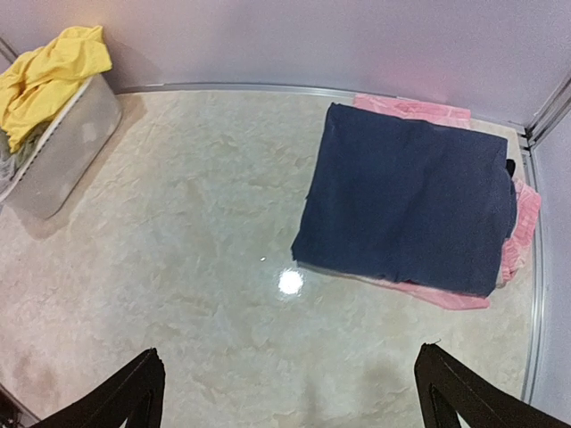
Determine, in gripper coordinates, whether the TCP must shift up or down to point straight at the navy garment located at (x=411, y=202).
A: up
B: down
B: down
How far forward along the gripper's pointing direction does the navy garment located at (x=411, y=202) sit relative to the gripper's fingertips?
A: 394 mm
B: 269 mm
B: 269 mm
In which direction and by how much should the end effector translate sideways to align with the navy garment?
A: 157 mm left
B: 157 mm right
B: 157 mm right
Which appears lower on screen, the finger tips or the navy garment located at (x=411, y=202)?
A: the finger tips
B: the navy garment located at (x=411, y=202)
A: the finger tips
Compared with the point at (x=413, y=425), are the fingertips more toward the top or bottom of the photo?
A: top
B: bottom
A: top
